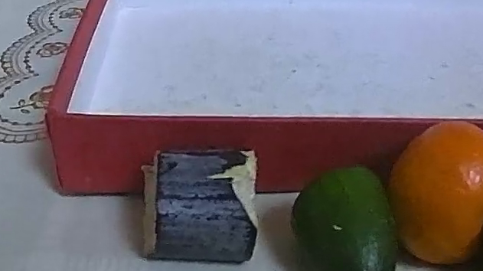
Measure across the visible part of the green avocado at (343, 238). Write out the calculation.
True size ≈ 2.8 cm
Endpoints: (303, 252), (394, 222)
Apparent size = √((394 − 303)² + (252 − 222)²) = 96 px
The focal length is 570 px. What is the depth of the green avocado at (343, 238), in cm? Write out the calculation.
Distance from the camera = focal length × true size ÷ apparent size = 570 × 2.8 ÷ 96 = 16.6 cm
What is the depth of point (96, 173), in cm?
19.9
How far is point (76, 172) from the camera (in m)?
0.200
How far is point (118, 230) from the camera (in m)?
0.190
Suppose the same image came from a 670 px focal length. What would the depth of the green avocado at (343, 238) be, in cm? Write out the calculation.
Distance from the camera = focal length × true size ÷ apparent size = 670 × 2.8 ÷ 96 = 19.5 cm
